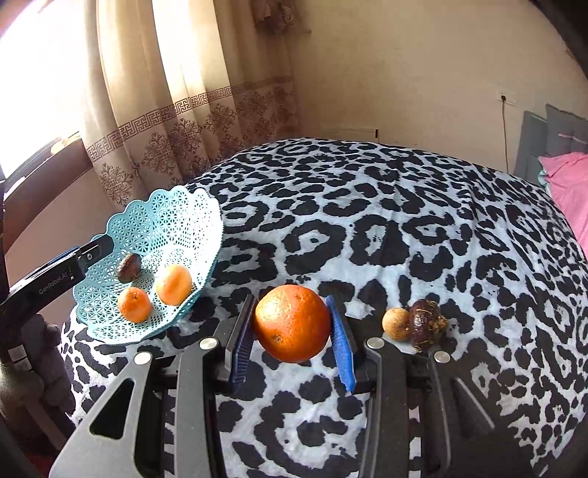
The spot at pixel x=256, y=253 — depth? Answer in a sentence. The distance from the camera to the spot at pixel x=256, y=253 is 251 mm.
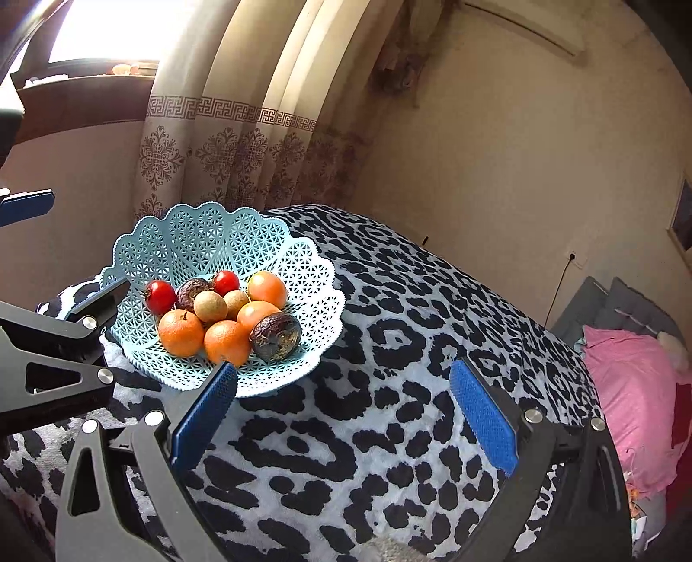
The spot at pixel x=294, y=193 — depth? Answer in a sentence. The distance from the camera to the spot at pixel x=294, y=193 is 1150 mm.
